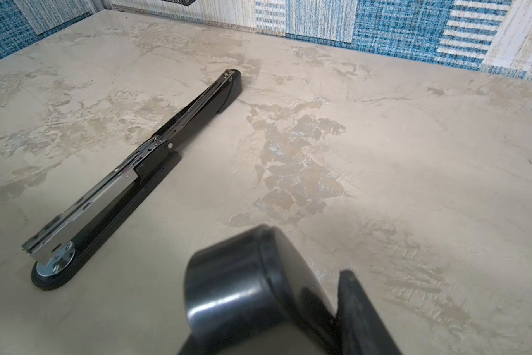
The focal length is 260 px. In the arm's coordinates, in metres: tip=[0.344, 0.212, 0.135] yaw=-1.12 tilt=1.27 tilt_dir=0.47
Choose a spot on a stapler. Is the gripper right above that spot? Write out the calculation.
Stapler: at (112, 193)
Where the gripper would land: (283, 292)
Offset right in the picture: about -0.166 m
Offset up in the picture: about 0.115 m
Picture right, in the arm's axes = (cos(yaw), sin(yaw)) = (cos(-1.12), sin(-1.12)) = (0.436, -0.900)
Picture up, in the arm's axes = (-sin(yaw), cos(yaw)) = (0.900, 0.436)
Move = offset right * picture right + offset up * picture up = -0.166 * (0.436, -0.900) + 0.115 * (0.900, 0.436) = (0.031, 0.200) m
Target = tip + move = (0.344, 0.212) + (0.031, 0.200) = (0.375, 0.412) m
Distance to move = sqrt(0.031^2 + 0.200^2) = 0.202 m
Lined up (within 0.02 m)? 0.202 >= 0.02, so no
